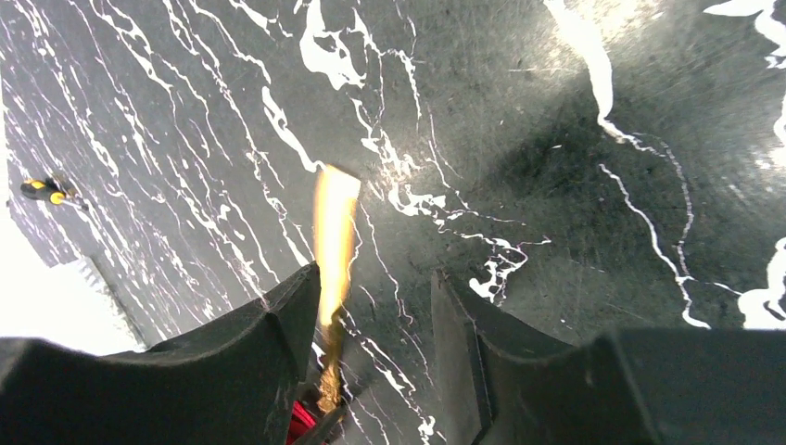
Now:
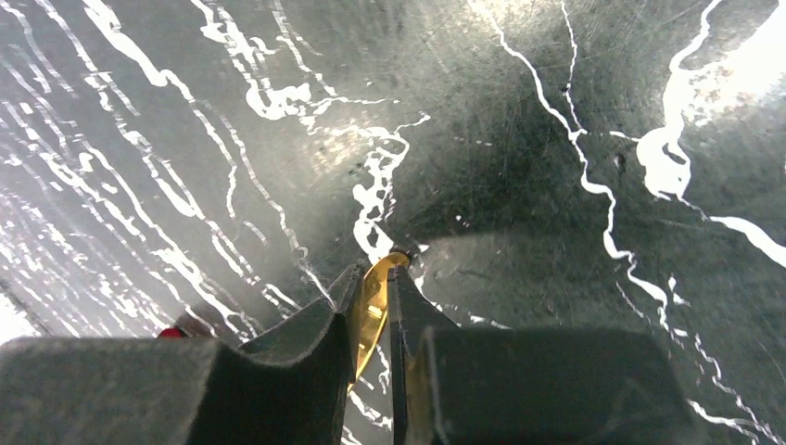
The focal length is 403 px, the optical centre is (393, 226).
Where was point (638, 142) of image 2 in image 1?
[740, 295]
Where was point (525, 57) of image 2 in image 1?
[645, 215]
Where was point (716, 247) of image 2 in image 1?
out of view
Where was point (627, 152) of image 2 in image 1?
[728, 301]
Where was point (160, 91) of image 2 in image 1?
[310, 175]
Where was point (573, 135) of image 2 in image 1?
[680, 279]
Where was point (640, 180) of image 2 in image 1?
[739, 324]
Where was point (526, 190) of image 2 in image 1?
[630, 312]
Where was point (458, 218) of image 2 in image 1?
[562, 321]
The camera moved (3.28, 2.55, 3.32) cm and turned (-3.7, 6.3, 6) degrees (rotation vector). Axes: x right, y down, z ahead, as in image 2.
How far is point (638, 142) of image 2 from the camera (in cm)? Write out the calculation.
Match in image 1: (740, 295)
Lens distortion: small
Corrected for the turn = (740, 295) rotated by (3.7, -6.3, -6) degrees = (671, 233)
Disparity in y = 233 - 142 = 91 px
Pixels from centre = 233 - 226 = 7 px
Depth = (focal length * move down - pixels from centre * move ahead) / disparity = (403 * 2.55 - 7 * 3.32) / 91 = (1027.65 - 23.24) / 91 = 1004.41 / 91 = 11.0 cm
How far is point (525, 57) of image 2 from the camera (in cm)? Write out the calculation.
Match in image 1: (645, 215)
Lens distortion: small
Corrected for the turn = (645, 215) rotated by (3.7, -6.3, -6) degrees = (585, 168)
Disparity in y = 168 - 57 = 111 px
Pixels from centre = 168 - 226 = -58 px
Depth = (focal length * move down - pixels from centre * move ahead) / disparity = (403 * 2.55 - (-58) * 3.32) / 111 = (1027.65 - (-192.56)) / 111 = 1220.21 / 111 = 11.0 cm
